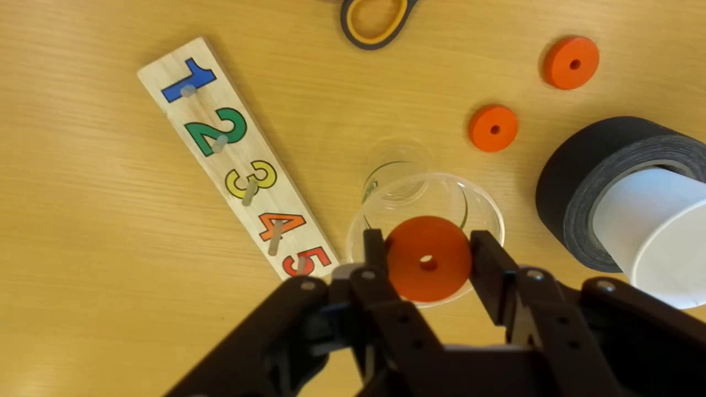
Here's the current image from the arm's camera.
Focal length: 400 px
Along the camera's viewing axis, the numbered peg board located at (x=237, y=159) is thirty-one centimetres out.
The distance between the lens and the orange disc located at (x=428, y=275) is seventeen centimetres.
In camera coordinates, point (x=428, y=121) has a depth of thirty-two centimetres.
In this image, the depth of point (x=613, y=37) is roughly thirty centimetres.
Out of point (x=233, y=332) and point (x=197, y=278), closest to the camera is point (x=233, y=332).
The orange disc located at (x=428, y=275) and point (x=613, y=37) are twenty-five centimetres apart.
